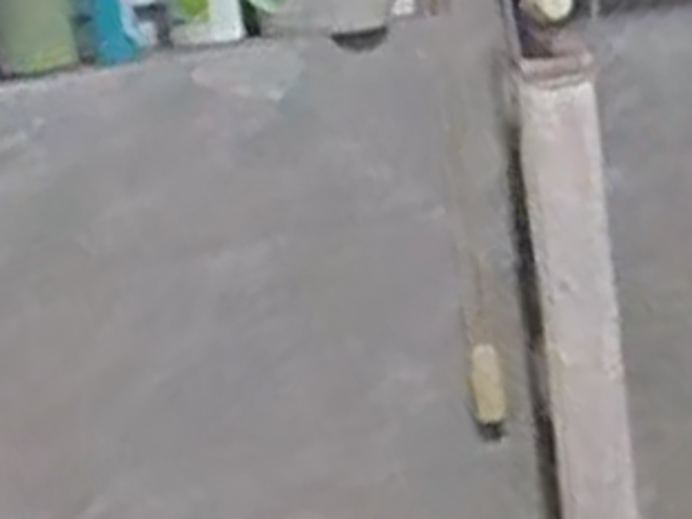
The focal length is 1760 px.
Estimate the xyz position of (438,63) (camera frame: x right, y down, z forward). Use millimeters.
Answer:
(85, -181, 1612)

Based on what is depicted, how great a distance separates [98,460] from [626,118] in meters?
0.561

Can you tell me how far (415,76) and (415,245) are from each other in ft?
0.508

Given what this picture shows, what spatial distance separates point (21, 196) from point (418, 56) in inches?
15.29

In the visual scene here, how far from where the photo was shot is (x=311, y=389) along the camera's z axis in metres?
1.597

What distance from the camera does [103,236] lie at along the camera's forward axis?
150.3cm

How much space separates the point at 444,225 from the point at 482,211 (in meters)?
0.039

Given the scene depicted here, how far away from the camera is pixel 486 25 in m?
1.614

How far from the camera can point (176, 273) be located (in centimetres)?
152.7

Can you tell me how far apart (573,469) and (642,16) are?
428 millimetres

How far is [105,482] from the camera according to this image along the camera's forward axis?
154.5 centimetres

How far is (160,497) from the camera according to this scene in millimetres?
1561

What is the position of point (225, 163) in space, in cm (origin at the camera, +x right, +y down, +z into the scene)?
(-10.5, -8.4, 152.7)

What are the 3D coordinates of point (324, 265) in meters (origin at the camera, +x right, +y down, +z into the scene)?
(-0.019, 0.005, 1.585)

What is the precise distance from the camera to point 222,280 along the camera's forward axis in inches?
61.01

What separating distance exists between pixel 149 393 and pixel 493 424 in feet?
1.079

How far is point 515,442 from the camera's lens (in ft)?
5.438

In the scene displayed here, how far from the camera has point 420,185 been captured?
5.304 ft
